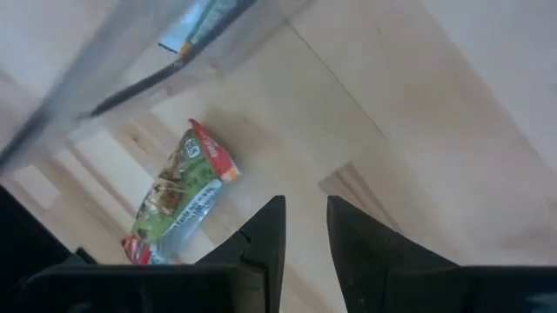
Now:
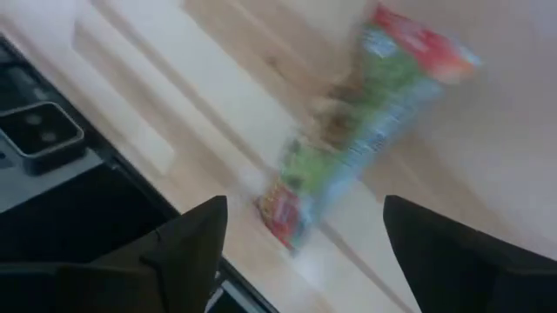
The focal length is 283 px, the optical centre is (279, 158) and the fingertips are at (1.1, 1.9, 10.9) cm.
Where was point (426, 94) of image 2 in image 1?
[216, 184]
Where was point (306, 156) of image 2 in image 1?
[149, 214]
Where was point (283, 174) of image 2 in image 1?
[133, 225]
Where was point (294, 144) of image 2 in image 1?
[142, 205]
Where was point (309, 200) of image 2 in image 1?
[154, 244]
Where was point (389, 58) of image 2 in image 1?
[195, 158]
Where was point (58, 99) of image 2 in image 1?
out of view
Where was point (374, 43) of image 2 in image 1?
[188, 146]
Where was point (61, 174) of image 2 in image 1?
out of view
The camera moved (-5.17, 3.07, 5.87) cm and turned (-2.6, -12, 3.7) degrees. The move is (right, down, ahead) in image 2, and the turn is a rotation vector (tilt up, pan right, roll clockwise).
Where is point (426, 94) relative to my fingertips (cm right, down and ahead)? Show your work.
Match in image 1: (216, 184)
Lens distortion: small
With the camera's turn undone = (216, 184) rotated by (2.6, 12, -3.7) degrees = (278, 173)
Shift in x = 278 − 426 = -148 px
Pixels from centre = 278 − 279 = -1 px
Depth = (focal length × move right − pixels from centre × move ahead) / shift = (283 × (-5.17) − (-1) × 5.87) / (-148) = (-1463.11 − (-5.87)) / (-148) = -1457.24 / (-148) = 9.8 cm
Right of the camera = (x − centre x) × depth / focal length = (426 − 279) × 9.8 / 283 = 5.1 cm
Down from the camera = (y − centre y) × depth / focal length = (94 − 158) × 9.8 / 283 = -2.2 cm
Offset = (right, down, depth) − fingertips = (5.1, -2.2, 9.8) − (1.1, 1.9, 10.9) = (4.0, -4.1, -1.1) cm
Between the fingers? no
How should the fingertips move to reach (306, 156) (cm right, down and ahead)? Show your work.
Match in image 1: (149, 214)
Lens distortion: small
With the camera's turn undone = (149, 214) rotated by (2.6, 12, -3.7) degrees = (219, 203)
Shift in x = 219 − 306 = -87 px
Pixels from centre = 219 − 279 = -60 px
Depth = (focal length × move right − pixels from centre × move ahead) / shift = (283 × (-5.17) − (-60) × 5.87) / (-87) = (-1463.11 − (-352.2)) / (-87) = -1110.91 / (-87) = 12.8 cm
Right of the camera = (x − centre x) × depth / focal length = (306 − 279) × 12.8 / 283 = 1.2 cm
Down from the camera = (y − centre y) × depth / focal length = (156 − 158) × 12.8 / 283 = -0.1 cm
Offset = (right, down, depth) − fingertips = (1.2, -0.1, 12.8) − (1.1, 1.9, 10.9) = (0.1, -2.0, 1.9) cm
Between the fingers? no
